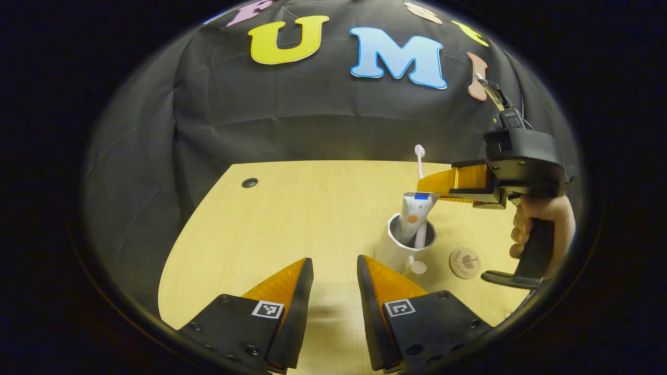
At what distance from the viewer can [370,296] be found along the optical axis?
3.27 inches

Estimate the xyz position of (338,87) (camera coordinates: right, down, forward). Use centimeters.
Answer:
(2.4, -42.4, 48.6)

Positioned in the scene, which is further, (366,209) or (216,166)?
(216,166)

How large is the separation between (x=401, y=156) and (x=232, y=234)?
678 mm

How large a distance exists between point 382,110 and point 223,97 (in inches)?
25.23

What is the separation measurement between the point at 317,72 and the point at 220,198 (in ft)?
1.911

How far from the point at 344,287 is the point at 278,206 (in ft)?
0.873

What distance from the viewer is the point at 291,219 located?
363mm

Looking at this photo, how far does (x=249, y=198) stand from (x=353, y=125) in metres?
0.461

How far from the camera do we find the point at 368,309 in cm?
7.3

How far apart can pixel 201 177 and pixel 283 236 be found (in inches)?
27.42

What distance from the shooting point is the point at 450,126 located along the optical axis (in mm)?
555

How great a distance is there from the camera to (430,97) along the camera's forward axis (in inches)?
19.05

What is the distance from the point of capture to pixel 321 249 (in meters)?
0.297

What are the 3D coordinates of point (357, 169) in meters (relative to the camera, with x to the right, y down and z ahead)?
(0.092, -0.094, 0.578)

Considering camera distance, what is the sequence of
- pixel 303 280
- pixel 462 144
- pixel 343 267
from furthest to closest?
pixel 462 144
pixel 343 267
pixel 303 280

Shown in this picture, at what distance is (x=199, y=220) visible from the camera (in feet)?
1.113

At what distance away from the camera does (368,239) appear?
0.318m

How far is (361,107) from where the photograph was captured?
1.742 feet

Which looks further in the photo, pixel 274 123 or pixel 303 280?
pixel 274 123

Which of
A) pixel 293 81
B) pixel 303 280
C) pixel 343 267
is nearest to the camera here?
pixel 303 280

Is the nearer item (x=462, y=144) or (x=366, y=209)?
(x=366, y=209)

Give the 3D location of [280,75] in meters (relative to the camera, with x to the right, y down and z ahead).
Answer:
(-0.189, -0.484, 0.445)
